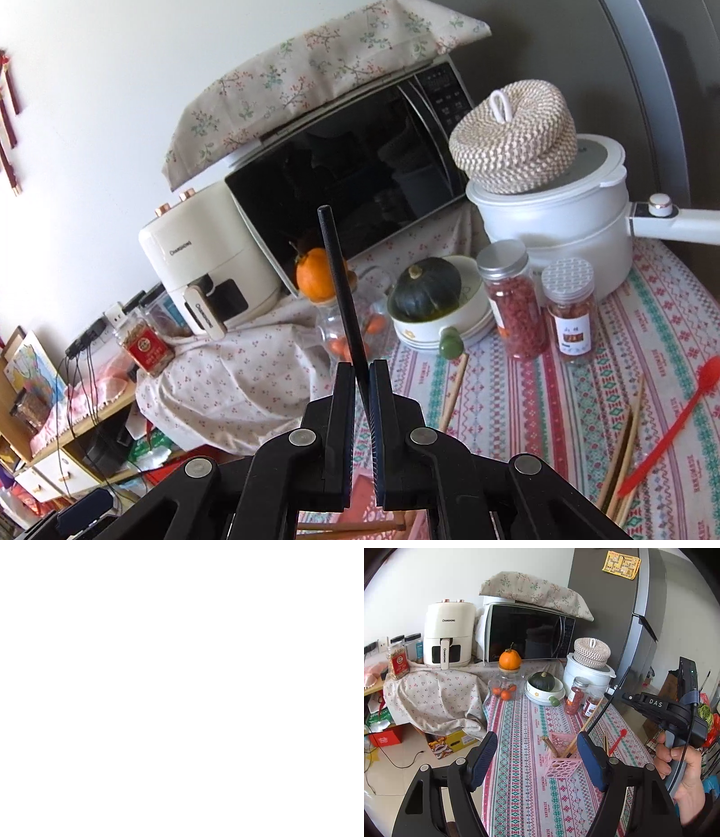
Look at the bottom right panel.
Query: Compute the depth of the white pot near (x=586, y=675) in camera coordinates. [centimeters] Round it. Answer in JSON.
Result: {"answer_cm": 53}
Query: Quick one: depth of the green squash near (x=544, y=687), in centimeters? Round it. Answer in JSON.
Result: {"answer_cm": 53}
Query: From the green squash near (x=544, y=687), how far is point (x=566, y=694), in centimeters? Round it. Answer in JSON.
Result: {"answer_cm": 14}
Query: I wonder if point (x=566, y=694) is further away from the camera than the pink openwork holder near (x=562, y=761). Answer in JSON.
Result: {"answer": true}
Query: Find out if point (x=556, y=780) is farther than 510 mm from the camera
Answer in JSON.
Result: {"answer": false}
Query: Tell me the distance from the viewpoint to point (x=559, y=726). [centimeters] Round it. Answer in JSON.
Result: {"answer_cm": 48}
